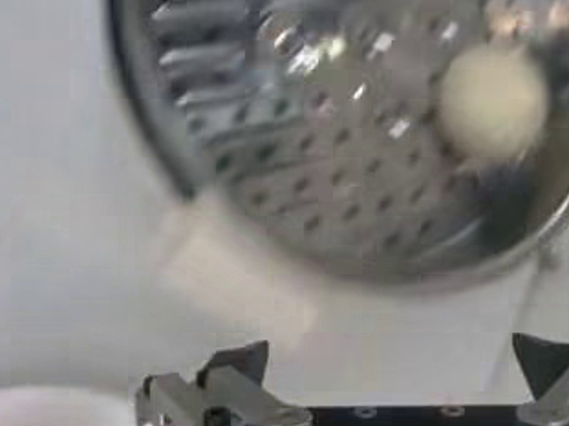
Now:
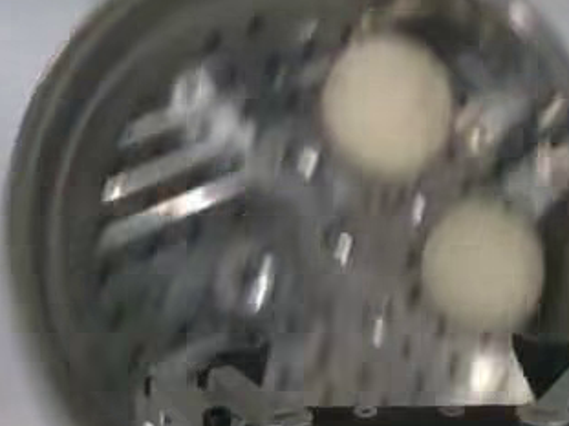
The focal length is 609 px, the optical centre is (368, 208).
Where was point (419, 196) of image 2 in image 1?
[451, 22]
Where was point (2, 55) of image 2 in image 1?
out of view
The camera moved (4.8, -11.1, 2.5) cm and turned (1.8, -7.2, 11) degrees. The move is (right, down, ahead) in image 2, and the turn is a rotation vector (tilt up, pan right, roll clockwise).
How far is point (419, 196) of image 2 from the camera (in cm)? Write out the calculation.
In image 1: (451, 22)
Lens distortion: small
With the camera's turn undone = (451, 22) rotated by (-1.8, 7.2, -11) degrees = (493, 19)
Disparity in y = 19 - 196 = -177 px
Pixels from centre = 19 - 208 = -189 px
Depth = (focal length * move down - pixels from centre * move ahead) / disparity = (609 * (-11.1) - (-189) * 2.5) / (-177) = (-6759.9 - (-472.5)) / (-177) = -6287.4 / (-177) = 35.5 cm
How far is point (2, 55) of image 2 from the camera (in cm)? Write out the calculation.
In image 1: out of view, so can't triangulate
Estimated depth ~ 43.5 cm
